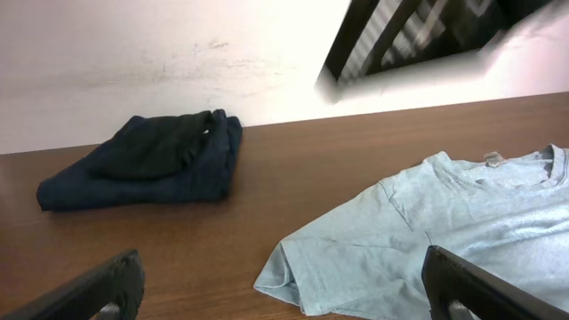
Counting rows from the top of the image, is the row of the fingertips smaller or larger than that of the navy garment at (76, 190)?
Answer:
larger
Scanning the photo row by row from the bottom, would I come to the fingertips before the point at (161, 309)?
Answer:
no
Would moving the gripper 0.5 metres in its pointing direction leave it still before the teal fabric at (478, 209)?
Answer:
no
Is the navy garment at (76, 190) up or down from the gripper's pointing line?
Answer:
down
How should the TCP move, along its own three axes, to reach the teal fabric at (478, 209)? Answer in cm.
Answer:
right: 23.8 centimetres; down: 13.7 centimetres; forward: 22.0 centimetres
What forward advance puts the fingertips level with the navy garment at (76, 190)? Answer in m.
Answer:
~0.265 metres
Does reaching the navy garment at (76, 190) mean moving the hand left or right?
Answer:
left
